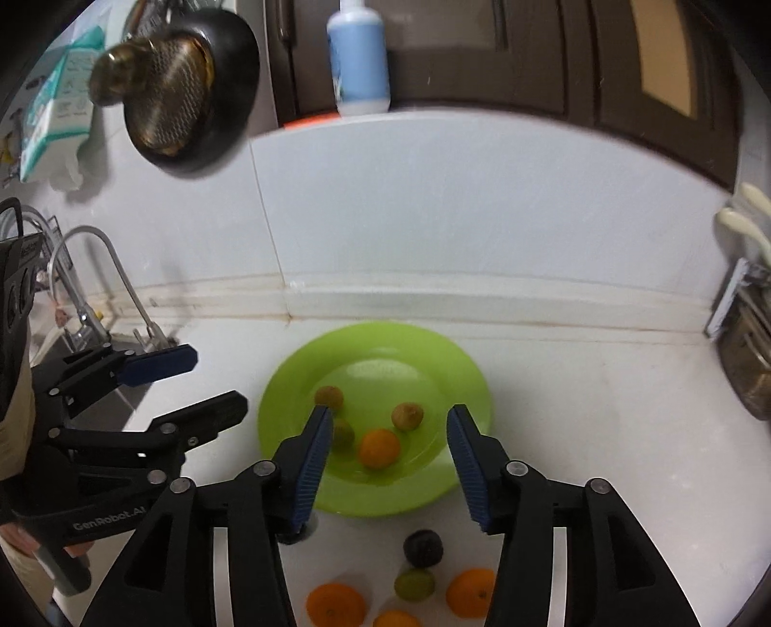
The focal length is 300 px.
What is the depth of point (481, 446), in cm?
8.8
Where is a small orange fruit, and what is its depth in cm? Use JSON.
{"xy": [378, 449], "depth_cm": 21.3}
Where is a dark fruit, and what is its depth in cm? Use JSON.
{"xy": [424, 552], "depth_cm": 15.5}
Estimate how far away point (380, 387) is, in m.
0.289
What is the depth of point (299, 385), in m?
0.286
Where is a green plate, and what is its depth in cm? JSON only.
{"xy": [381, 364], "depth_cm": 30.9}
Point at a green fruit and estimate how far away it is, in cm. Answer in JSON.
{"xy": [413, 586], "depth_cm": 13.6}
